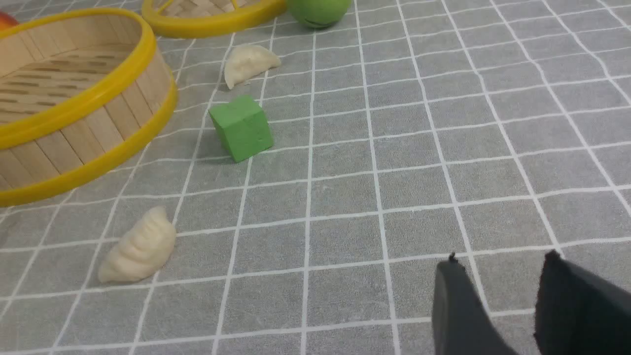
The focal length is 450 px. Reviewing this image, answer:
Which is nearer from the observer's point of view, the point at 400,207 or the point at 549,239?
the point at 549,239

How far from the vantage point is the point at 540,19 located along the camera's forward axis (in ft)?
1.480

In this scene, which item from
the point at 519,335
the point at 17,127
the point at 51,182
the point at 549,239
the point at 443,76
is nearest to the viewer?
the point at 519,335

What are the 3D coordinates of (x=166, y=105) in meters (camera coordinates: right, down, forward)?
(-0.145, -0.074, 0.413)

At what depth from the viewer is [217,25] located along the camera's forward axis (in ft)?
1.755

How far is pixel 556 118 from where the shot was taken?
33.7 centimetres

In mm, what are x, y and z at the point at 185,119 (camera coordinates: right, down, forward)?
(-129, -62, 415)

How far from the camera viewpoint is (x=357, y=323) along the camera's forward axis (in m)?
0.241

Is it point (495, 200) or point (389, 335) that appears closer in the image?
point (389, 335)

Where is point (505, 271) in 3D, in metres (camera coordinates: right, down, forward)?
(0.100, 0.048, 0.249)

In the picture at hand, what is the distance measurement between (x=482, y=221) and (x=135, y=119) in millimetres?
283

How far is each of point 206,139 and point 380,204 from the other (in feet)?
0.568

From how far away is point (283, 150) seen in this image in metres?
0.361

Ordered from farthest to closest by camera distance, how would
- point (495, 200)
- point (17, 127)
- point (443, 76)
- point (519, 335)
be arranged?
point (443, 76) > point (17, 127) > point (495, 200) > point (519, 335)

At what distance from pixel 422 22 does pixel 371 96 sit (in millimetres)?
147

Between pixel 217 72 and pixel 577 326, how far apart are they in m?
0.446

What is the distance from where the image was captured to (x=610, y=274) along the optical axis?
0.238m

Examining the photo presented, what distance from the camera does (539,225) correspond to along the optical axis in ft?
0.882

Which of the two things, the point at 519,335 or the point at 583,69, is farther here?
the point at 583,69

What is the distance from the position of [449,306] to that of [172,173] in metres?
0.308

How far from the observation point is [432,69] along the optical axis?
0.413 m

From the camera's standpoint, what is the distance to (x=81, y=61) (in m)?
0.462

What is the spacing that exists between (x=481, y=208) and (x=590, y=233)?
0.061 metres
